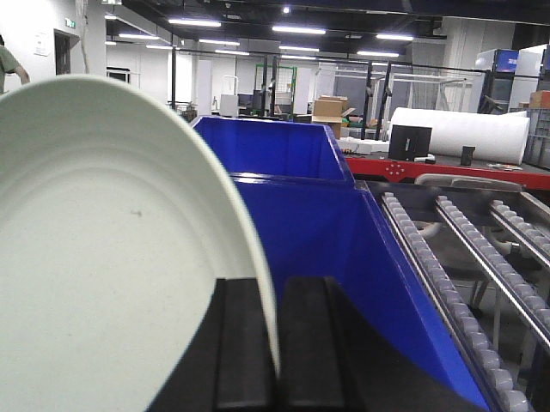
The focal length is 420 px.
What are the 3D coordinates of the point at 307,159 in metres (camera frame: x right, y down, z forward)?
(0.090, -0.088, 1.144)

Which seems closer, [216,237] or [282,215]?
[216,237]

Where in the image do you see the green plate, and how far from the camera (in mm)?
(104, 258), 187 mm

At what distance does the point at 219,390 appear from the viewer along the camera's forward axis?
0.253 feet

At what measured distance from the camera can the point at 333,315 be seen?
3.83 inches

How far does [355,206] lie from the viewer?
68.6 centimetres

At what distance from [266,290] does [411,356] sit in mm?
331

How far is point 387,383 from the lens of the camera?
74 mm

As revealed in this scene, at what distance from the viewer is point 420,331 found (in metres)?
0.37

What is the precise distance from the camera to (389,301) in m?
0.47

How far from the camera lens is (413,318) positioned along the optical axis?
39.2cm

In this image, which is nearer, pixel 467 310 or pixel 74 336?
pixel 74 336

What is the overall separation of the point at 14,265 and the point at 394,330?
0.36 metres

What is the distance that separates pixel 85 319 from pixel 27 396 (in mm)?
42

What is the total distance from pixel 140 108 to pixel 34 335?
115 mm

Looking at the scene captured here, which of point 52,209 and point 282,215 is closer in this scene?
point 52,209

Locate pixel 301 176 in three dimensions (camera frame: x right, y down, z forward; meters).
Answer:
(0.075, -0.043, 1.159)

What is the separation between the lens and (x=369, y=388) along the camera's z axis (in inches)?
2.84
